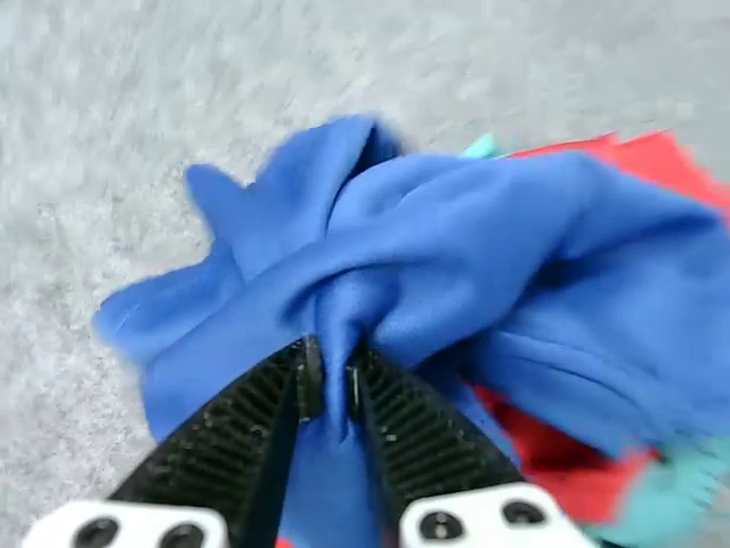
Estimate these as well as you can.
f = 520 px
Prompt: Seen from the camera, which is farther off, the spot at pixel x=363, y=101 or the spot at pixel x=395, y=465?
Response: spot at pixel x=363, y=101

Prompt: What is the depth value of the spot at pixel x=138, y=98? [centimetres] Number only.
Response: 25.5

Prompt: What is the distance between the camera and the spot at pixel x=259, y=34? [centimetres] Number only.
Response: 26.4

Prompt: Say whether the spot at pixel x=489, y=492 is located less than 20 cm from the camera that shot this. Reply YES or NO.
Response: YES

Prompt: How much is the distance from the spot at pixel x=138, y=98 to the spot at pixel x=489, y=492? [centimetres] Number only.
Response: 24.6

